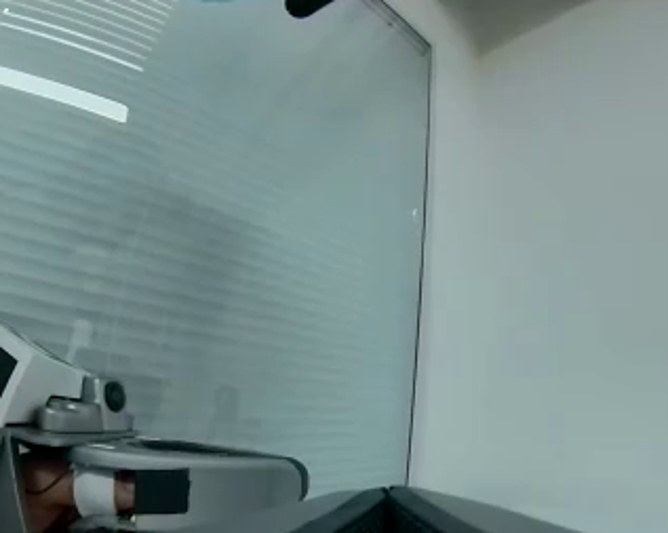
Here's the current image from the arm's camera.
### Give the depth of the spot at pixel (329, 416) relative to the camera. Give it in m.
approximately 0.535 m

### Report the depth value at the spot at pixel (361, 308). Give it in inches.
approximately 24.8 in

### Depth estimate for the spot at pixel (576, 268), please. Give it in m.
approximately 0.680 m

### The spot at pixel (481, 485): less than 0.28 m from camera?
no

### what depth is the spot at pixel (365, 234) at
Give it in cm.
approximately 67.9 cm

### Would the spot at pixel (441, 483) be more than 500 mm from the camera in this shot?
yes

